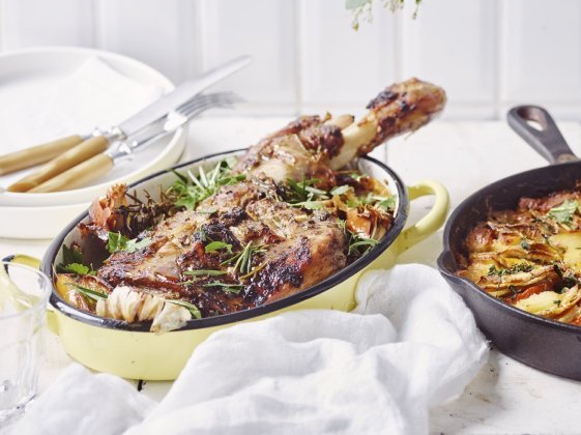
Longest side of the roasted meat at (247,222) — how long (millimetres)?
about 342 millimetres

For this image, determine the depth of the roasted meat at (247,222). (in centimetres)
about 131.8 centimetres

